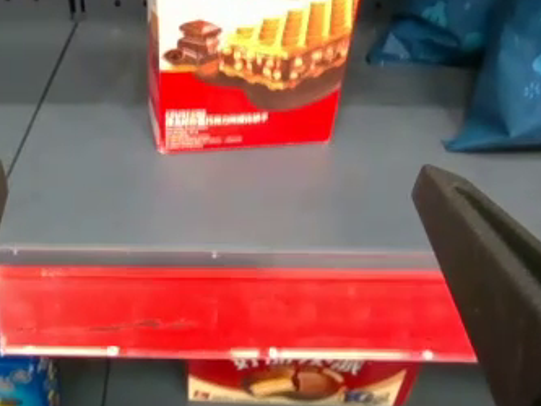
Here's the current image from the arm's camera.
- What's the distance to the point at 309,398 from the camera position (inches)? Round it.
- Close to 26 in.
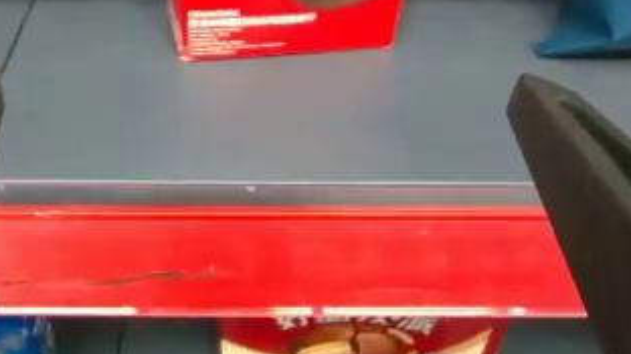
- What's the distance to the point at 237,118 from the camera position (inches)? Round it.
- Close to 12 in.
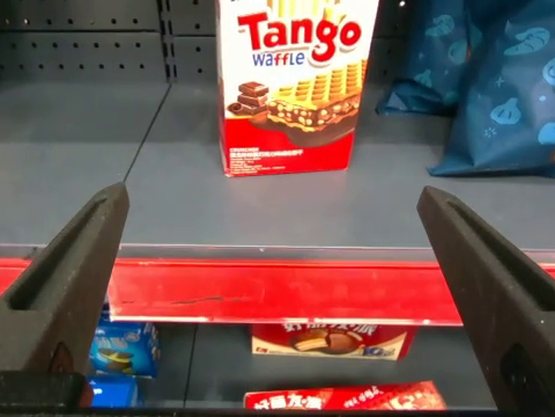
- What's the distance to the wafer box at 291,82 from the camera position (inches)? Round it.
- Close to 11 in.
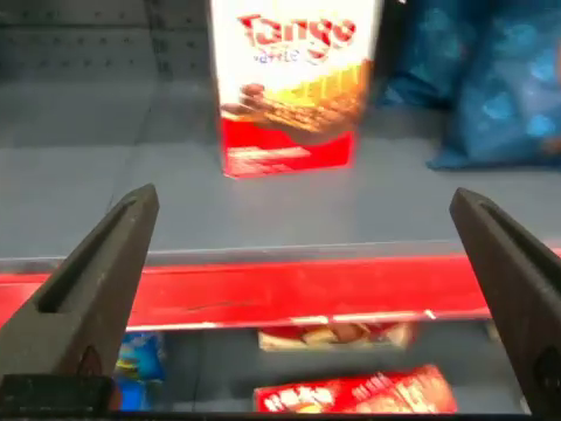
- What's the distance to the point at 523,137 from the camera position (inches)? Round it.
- Close to 12 in.
